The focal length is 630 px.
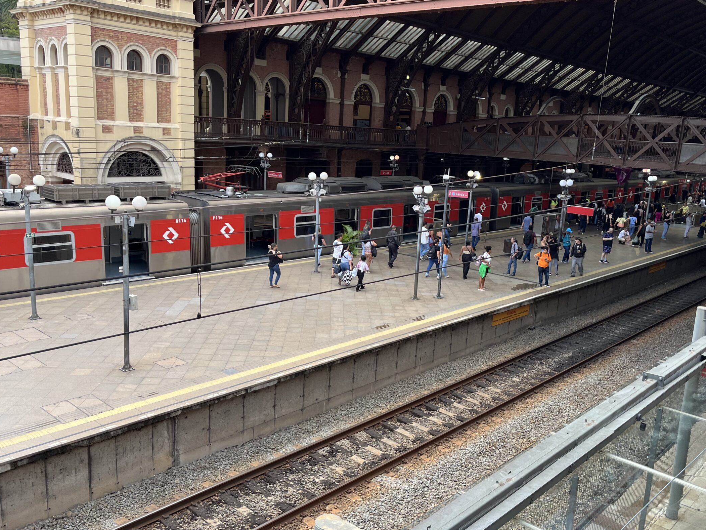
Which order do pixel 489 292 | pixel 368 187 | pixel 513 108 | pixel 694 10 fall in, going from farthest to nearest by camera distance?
pixel 513 108 → pixel 694 10 → pixel 368 187 → pixel 489 292

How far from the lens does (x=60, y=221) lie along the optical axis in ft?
57.4

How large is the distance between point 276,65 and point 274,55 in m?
0.46

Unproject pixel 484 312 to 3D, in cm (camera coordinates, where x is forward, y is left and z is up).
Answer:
(1787, -380, -136)

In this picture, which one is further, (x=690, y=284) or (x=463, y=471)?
(x=690, y=284)

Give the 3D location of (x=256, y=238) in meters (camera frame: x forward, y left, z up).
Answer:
(22.19, 3.40, 0.94)

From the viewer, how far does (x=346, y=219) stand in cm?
2456

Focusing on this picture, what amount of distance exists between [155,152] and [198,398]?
16712mm

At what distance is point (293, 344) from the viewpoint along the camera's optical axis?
48.0ft

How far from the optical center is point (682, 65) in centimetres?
4516

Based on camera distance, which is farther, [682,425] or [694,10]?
[694,10]

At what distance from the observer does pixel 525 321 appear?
65.0 feet

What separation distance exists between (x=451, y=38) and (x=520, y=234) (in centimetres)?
1187

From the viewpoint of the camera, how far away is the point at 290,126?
101ft

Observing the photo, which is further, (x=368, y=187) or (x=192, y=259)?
(x=368, y=187)

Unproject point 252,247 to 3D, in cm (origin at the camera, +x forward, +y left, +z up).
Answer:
(2223, 354, 61)

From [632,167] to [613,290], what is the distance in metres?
6.04

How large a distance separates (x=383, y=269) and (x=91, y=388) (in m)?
12.9

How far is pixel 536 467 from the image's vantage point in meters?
4.28

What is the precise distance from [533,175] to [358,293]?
20.4 metres

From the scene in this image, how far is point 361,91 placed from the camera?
1416 inches

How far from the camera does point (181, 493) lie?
10.5 metres

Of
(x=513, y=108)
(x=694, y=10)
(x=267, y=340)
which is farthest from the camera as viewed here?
(x=513, y=108)
